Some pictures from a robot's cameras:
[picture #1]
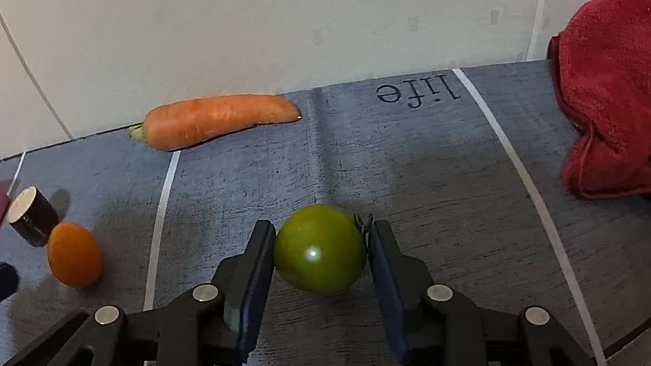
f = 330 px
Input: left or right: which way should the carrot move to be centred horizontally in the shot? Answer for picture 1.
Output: Right.
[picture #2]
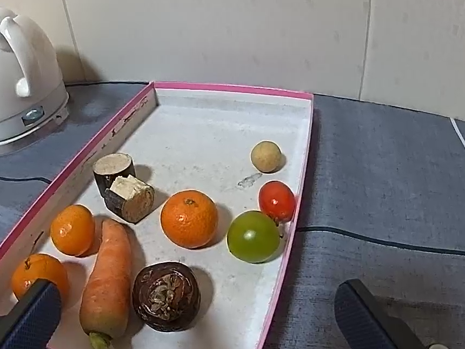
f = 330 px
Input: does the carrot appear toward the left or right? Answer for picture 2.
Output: Left.
